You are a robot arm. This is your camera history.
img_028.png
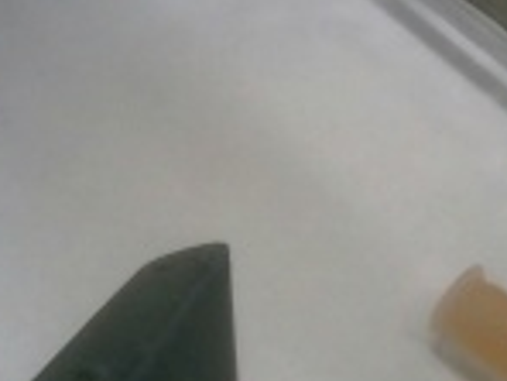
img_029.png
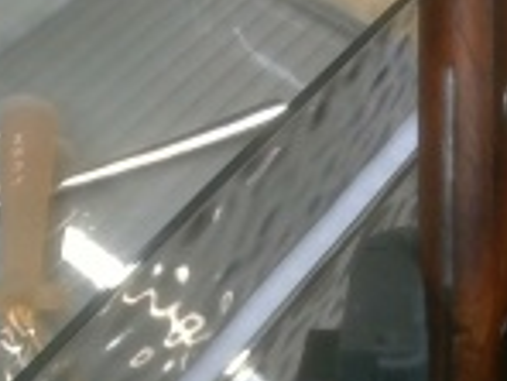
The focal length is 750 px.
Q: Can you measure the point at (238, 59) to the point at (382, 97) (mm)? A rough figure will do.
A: approximately 80 mm
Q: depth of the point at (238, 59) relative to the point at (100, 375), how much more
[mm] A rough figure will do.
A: approximately 121 mm
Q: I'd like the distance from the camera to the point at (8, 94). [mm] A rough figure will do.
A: approximately 315 mm
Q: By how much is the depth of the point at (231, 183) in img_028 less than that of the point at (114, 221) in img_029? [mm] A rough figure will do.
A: 45 mm
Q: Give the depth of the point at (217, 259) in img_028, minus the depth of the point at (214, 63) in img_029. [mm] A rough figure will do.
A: -223 mm
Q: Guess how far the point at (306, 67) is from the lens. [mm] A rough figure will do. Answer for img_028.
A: approximately 261 mm
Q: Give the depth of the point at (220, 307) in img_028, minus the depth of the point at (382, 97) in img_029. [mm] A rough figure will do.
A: -166 mm
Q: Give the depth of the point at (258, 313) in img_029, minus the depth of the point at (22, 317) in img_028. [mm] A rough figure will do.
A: 35 mm
